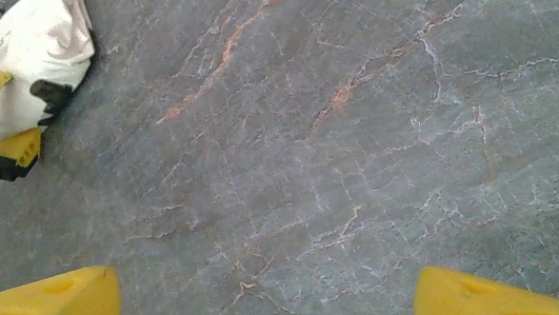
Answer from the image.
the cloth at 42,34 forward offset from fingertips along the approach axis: 15 in
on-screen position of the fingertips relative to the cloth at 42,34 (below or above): below
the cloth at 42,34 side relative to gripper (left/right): left
